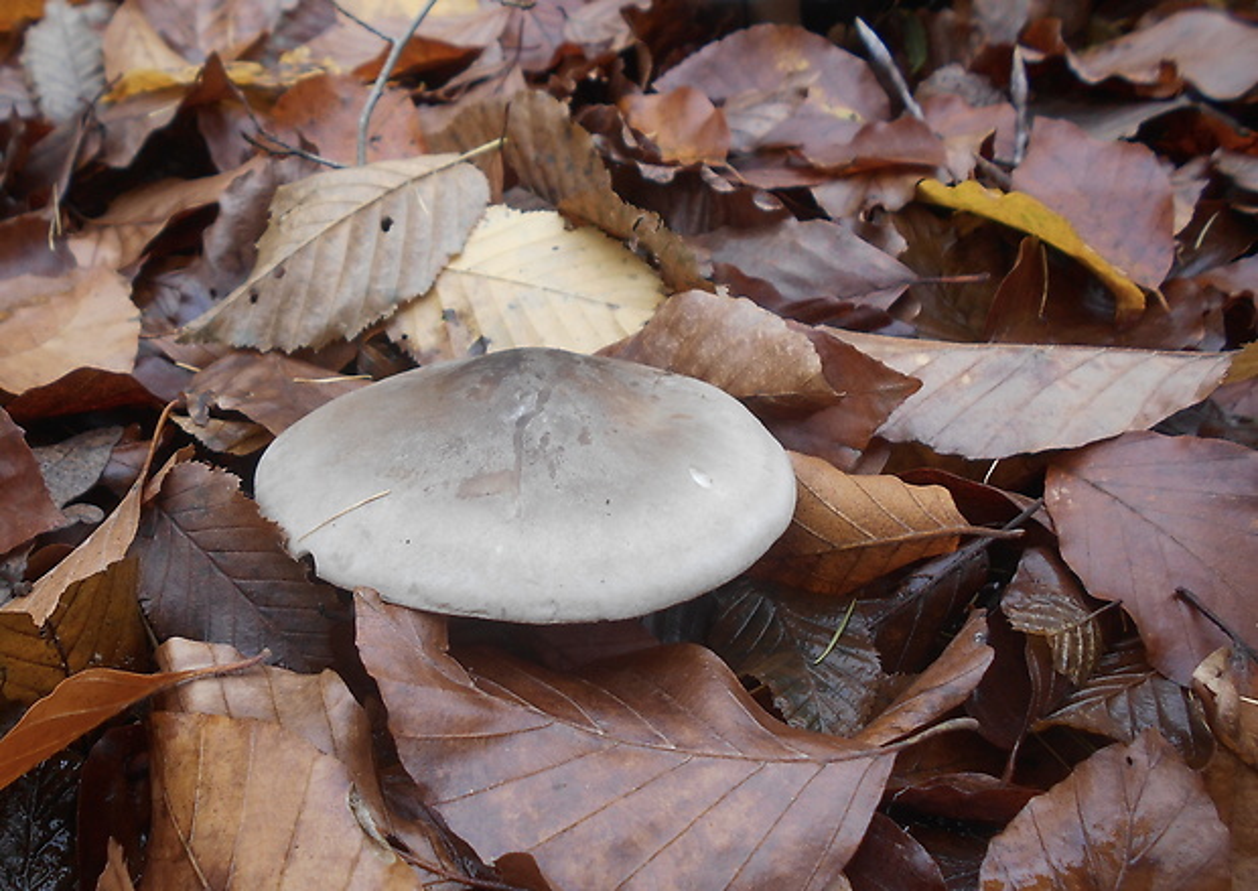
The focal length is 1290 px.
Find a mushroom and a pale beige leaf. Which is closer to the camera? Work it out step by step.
Mushroom: pixel (528, 488), depth ≈ 21.3 cm
Pale beige leaf: pixel (1033, 392), depth ≈ 25.9 cm
Depths: 21.3 < 25.9
Answer: mushroom
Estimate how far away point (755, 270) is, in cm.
30.4
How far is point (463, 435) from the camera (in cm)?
22.4
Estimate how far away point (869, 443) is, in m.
0.26
